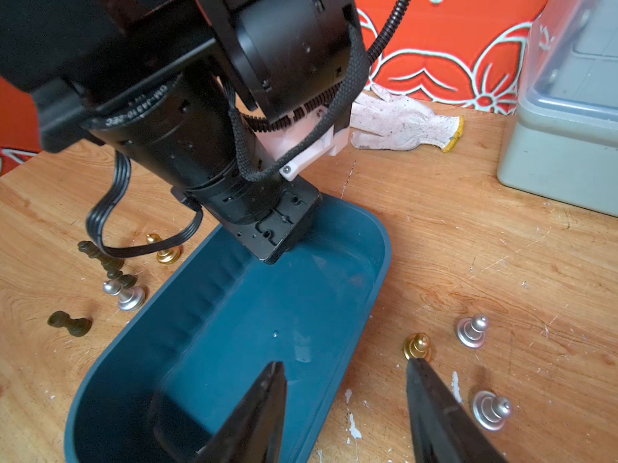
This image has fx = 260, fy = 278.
Input: Panning which way, right or left, would bring the glove through the centre of the view before it exits?
Output: right
Input: Judging sizes from this photo as if everything were the same distance away, would you overestimate or underestimate the size of the glove relative to the silver pawn at (471, 326)?
Output: underestimate
Input: Suppose a leash fixed at the camera lets a toy go as far as the gold pawn at (416, 346) at most. Could the toy get to the glove?
Output: no
